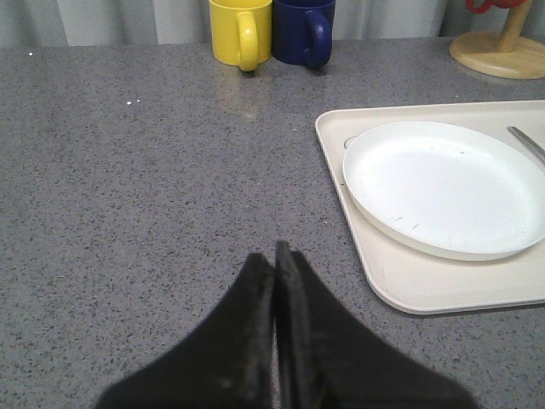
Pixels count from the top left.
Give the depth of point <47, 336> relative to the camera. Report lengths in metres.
roughly 0.279 metres
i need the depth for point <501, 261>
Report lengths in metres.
roughly 0.332 metres
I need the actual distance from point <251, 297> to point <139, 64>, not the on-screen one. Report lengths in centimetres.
roughly 57.4 centimetres
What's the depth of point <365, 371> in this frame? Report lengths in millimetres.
roughly 63 millimetres
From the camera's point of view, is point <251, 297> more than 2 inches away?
yep
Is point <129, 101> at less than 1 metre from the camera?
yep
